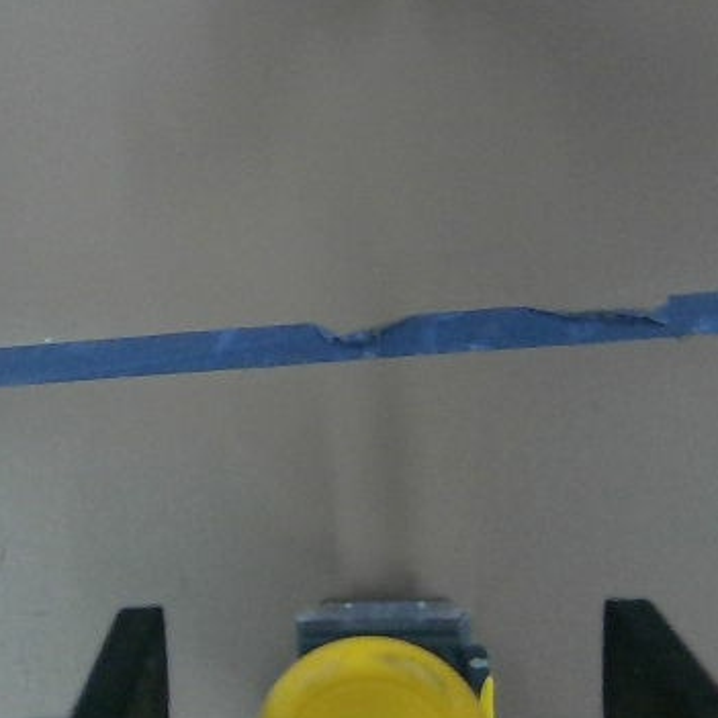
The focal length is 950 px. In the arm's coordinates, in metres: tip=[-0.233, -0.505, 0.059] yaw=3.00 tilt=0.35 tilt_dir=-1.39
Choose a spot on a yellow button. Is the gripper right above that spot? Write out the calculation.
Yellow button: at (369, 716)
Where the gripper would land: (381, 645)
Gap right in the picture ~ -0.001 m
Gap up in the picture ~ -0.007 m
Picture right, in the arm's axes = (cos(yaw), sin(yaw)) = (cos(3.00), sin(3.00)) = (-0.990, 0.141)
Picture up, in the arm's axes = (-sin(yaw), cos(yaw)) = (-0.141, -0.990)
Move = gap right * picture right + gap up * picture up = -0.001 * (-0.990, 0.141) + (-0.007) * (-0.141, -0.990) = (0.002, 0.007) m
Goal = tip + move = (-0.233, -0.505) + (0.002, 0.007) = (-0.231, -0.498) m
Distance to move = sqrt(0.002**2 + 0.007**2) = 0.007 m
Lined up (within 0.02 m)? 0.007 < 0.02, so yes
